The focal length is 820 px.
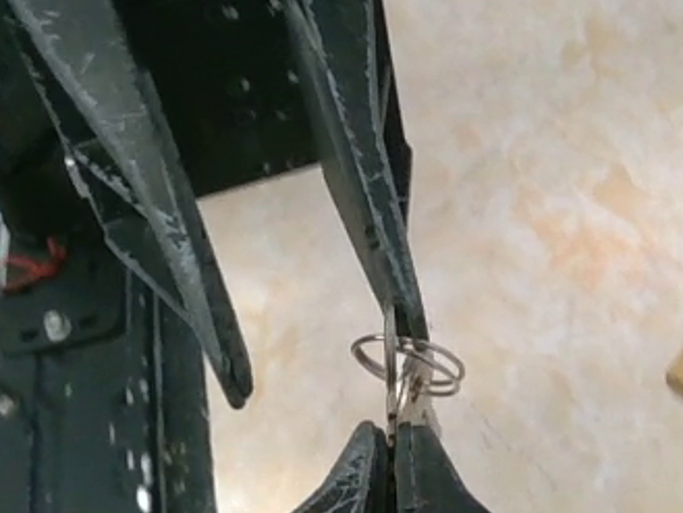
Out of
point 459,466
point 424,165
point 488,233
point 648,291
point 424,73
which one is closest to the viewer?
point 459,466

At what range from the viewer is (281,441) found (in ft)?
1.328

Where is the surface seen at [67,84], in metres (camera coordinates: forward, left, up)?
(0.154, 0.049, 0.031)

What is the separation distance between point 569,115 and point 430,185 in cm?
9.4

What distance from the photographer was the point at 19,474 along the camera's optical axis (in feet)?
1.380

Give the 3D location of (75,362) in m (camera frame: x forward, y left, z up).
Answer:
(0.456, 0.144, -0.058)

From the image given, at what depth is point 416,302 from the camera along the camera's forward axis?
148 mm

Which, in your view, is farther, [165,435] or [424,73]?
[424,73]

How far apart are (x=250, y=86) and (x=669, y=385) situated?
26.6 cm

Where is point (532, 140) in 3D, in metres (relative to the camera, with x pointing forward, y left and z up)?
(0.477, -0.112, 0.068)

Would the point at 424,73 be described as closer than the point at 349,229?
No

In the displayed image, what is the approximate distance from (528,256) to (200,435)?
0.646 feet

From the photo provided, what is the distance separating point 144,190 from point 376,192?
4.1 cm

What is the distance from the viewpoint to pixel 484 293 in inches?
16.79

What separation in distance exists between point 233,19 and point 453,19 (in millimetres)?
386

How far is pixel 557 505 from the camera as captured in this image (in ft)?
1.163

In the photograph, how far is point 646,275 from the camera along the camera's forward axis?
1.347 feet

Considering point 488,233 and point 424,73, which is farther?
point 424,73

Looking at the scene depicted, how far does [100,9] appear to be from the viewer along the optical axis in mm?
156

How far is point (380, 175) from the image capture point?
0.152 m

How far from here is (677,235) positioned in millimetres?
419

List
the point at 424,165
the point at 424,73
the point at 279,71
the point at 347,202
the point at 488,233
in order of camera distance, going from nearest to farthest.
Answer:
the point at 347,202 < the point at 279,71 < the point at 488,233 < the point at 424,165 < the point at 424,73

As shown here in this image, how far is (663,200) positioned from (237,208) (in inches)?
9.65
